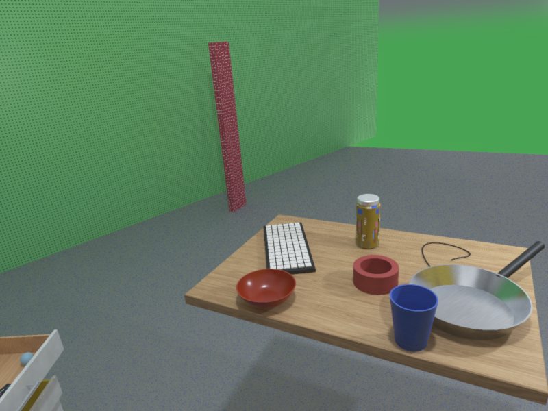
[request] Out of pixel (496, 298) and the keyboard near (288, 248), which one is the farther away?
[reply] The keyboard near (288, 248)
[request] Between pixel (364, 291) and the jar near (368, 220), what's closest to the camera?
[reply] Pixel (364, 291)
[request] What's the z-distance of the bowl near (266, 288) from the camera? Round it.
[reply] 99 cm
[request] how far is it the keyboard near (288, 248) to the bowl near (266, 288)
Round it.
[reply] 19 cm
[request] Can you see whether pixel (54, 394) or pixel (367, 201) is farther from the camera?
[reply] Pixel (54, 394)
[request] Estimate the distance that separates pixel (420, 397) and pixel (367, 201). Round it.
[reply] 106 cm
